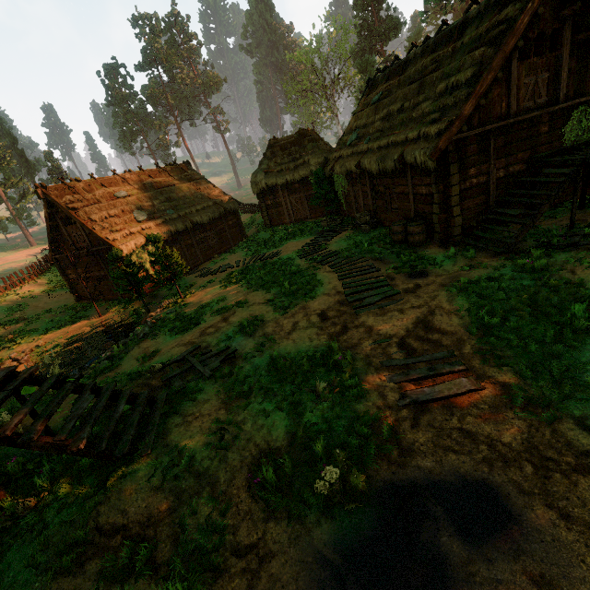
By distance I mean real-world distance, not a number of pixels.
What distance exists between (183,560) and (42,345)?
56.4 feet

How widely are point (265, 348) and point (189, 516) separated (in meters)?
4.20

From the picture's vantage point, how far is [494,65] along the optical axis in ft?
30.8

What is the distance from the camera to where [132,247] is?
60.2 feet

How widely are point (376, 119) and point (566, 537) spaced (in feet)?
57.8

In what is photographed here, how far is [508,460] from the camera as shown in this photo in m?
3.87

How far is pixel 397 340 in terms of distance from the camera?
21.9ft

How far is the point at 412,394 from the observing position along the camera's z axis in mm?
5156

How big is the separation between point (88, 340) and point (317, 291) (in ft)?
45.2

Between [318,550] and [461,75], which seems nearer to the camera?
[318,550]

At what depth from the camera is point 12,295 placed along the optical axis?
78.9 ft

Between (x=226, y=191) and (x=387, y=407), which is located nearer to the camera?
(x=387, y=407)

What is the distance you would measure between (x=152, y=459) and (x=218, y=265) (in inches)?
636

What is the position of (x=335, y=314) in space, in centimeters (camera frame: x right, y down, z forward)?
(119, 59, 874)

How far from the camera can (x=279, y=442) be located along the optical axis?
4996mm

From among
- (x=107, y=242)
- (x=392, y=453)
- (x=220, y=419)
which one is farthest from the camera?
(x=107, y=242)

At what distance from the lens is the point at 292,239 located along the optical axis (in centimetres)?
1908

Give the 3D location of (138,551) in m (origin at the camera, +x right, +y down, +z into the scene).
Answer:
(-2.11, 3.46, 3.98)

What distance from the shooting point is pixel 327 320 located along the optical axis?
8547 mm

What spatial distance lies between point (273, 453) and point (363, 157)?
49.0 feet

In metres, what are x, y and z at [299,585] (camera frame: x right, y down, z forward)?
(0.05, 3.27, 3.32)

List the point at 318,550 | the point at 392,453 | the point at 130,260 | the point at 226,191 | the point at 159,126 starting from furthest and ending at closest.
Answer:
the point at 226,191 → the point at 159,126 → the point at 130,260 → the point at 392,453 → the point at 318,550

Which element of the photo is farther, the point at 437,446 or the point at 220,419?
the point at 220,419
